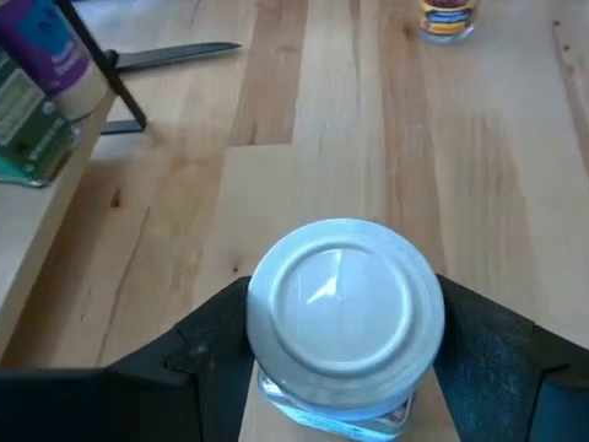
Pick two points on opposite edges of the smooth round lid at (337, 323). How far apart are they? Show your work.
Physical size ≈ 4.2 cm
Edge pixels: (247, 298), (437, 352)
Apparent size = sqrt((437 - 247)^2 + (352 - 298)^2) = 198 px
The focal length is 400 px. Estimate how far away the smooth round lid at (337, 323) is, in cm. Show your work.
Depth = focal length * physical size / apparent size = 400 * 4.2 / 198 = 8.5 cm
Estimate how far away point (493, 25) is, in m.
0.282
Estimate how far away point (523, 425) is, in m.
0.064
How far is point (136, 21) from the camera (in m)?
0.366
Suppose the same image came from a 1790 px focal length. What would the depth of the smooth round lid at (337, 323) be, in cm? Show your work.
Depth = focal length * physical size / apparent size = 1790 * 4.2 / 198 = 38.0 cm
